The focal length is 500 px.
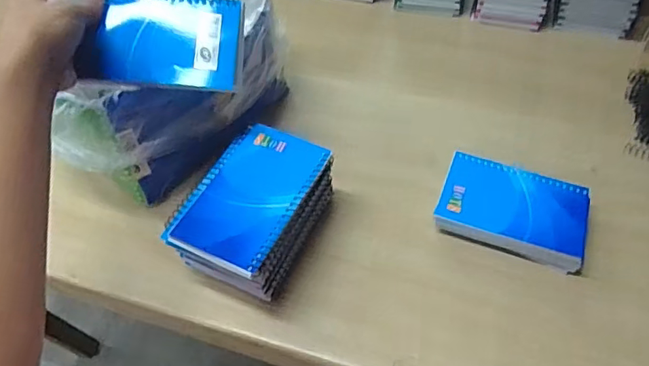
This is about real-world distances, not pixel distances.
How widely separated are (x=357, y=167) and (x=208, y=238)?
0.191 meters

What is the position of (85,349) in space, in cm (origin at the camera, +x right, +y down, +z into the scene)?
(-64.3, 44.4, 142.5)

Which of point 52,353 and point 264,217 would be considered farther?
point 52,353

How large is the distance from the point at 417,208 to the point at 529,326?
0.471 feet

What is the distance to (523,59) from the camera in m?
0.636

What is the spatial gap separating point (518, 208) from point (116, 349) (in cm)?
127.1

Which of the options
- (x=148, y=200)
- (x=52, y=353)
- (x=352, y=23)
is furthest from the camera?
(x=52, y=353)

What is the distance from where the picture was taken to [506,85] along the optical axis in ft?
1.995

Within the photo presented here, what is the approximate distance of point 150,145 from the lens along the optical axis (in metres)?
0.472

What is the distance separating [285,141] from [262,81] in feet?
0.349

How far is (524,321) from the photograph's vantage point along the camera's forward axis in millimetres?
426

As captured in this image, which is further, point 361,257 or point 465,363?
point 361,257

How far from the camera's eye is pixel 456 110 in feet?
1.883

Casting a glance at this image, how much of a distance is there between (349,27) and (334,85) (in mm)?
132

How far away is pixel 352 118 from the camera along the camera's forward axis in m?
0.579

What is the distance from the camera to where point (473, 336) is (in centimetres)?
41.8

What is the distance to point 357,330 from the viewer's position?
1.420ft

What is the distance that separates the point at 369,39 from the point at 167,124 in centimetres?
34.3

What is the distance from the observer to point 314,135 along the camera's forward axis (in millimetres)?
565

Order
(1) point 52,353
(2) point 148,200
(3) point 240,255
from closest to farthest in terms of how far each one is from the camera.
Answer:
(3) point 240,255, (2) point 148,200, (1) point 52,353

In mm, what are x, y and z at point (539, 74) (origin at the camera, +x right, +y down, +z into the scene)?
(275, -139, 613)

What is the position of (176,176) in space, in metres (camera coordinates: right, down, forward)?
(-0.149, -0.008, 0.516)

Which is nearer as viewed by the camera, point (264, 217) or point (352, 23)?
point (264, 217)
